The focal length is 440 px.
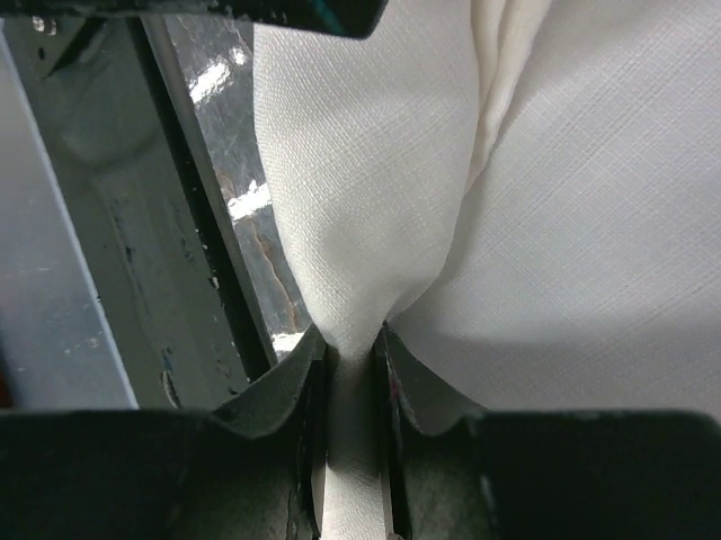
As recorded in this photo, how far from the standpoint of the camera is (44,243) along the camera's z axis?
30.1 cm

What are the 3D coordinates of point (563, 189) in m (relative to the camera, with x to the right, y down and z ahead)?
(0.052, -0.020, 0.110)

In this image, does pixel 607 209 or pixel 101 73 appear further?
pixel 101 73

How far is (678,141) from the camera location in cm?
9.5

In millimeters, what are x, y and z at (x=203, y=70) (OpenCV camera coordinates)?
(-62, -81, 175)

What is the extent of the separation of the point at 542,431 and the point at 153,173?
0.712 ft

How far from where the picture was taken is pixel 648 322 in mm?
106

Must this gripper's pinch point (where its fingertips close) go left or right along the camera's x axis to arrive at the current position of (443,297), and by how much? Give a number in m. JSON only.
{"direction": "right", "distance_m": 0.028}

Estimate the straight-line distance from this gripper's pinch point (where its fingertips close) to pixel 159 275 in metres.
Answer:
0.13

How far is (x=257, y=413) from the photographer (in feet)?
0.25

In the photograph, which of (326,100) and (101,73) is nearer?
(326,100)

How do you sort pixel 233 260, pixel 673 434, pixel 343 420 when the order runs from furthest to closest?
pixel 233 260
pixel 343 420
pixel 673 434

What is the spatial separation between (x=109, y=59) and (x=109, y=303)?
0.446ft

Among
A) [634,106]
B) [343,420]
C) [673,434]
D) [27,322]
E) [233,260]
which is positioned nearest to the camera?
[673,434]

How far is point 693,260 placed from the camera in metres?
0.10

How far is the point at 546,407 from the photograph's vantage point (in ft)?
0.41

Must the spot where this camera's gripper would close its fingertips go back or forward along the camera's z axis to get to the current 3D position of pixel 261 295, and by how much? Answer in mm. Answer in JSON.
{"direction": "forward", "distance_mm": 38}

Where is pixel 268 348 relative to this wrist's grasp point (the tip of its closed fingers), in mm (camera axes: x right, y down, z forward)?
(-38, 14, 50)

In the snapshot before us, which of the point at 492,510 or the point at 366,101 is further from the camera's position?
the point at 366,101

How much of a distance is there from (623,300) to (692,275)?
0.01 meters

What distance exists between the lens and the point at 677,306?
4.00 inches

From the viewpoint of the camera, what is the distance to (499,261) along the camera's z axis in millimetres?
124

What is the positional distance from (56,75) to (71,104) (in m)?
0.02

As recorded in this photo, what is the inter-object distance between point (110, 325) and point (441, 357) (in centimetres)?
21.9

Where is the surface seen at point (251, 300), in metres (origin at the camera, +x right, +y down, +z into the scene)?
(-0.048, 0.013, 0.197)

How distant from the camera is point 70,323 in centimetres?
30.7

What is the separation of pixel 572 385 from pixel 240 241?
0.442 feet
